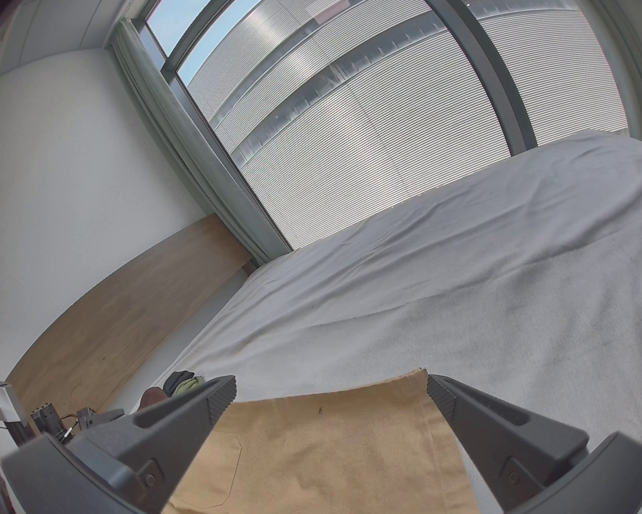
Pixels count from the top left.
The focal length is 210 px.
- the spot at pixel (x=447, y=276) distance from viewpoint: 300 mm
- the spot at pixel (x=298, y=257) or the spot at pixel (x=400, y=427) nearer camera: the spot at pixel (x=400, y=427)
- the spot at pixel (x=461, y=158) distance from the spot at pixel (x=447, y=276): 838 mm
